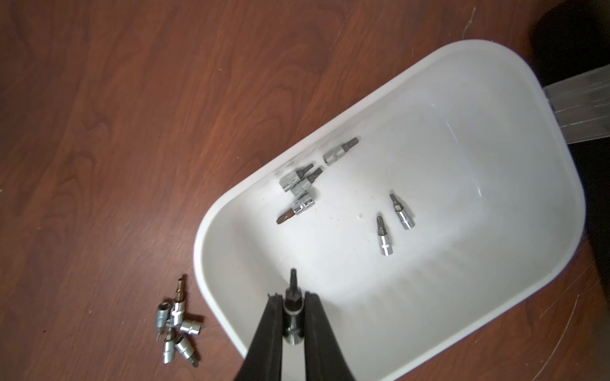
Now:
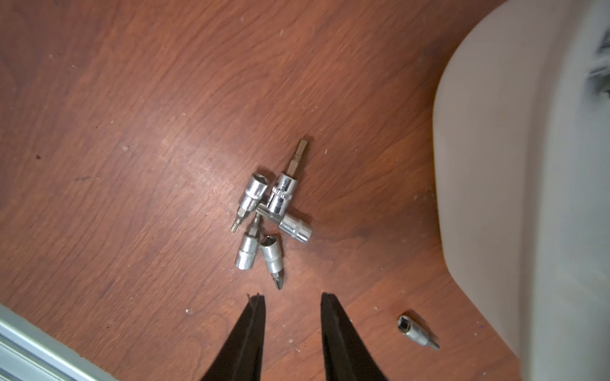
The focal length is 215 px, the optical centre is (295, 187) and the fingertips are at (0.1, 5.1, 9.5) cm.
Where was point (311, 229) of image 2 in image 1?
[202, 324]
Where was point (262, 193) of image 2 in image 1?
[167, 314]
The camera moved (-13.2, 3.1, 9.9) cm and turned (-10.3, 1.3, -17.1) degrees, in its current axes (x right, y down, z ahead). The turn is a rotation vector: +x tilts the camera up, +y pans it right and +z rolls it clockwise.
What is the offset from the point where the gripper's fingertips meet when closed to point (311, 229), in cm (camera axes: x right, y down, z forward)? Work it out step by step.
In image 1: (202, 324)
Lens distortion: small
Without the rotation = (202, 324) rotated by (10.3, -1.3, 17.1) degrees = (175, 246)
Disparity in x = 175 - 311 = -136 px
Pixels from centre = 175 - 295 = -120 px
Depth = (focal length * move right - pixels from centre * move ahead) / disparity = (215 * (-13.2) - (-120) * 9.9) / (-136) = (-2838 - (-1188)) / (-136) = -1650 / (-136) = 12.1 cm
Right of the camera ~ 0.9 cm
Down from the camera ~ 2.2 cm
Offset = (right, down, depth) - fingertips = (0.9, 2.2, 12.1) - (0.1, 5.1, 9.5) = (0.8, -2.9, 2.6) cm
Between the fingers? no
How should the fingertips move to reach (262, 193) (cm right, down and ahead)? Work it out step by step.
In image 1: (167, 314)
Lens distortion: small
Without the rotation = (167, 314) rotated by (10.3, -1.3, 17.1) degrees = (145, 228)
Disparity in x = 145 - 262 = -117 px
Pixels from centre = 145 - 295 = -150 px
Depth = (focal length * move right - pixels from centre * move ahead) / disparity = (215 * (-13.2) - (-150) * 9.9) / (-117) = (-2838 - (-1485)) / (-117) = -1353 / (-117) = 11.6 cm
Right of the camera = (x - centre x) * depth / focal length = (262 - 295) * 11.6 / 215 = -1.8 cm
Down from the camera = (y - centre y) * depth / focal length = (193 - 187) * 11.6 / 215 = 0.3 cm
Offset = (right, down, depth) - fingertips = (-1.8, 0.3, 11.6) - (0.1, 5.1, 9.5) = (-1.9, -4.8, 2.1) cm
Between the fingers? no
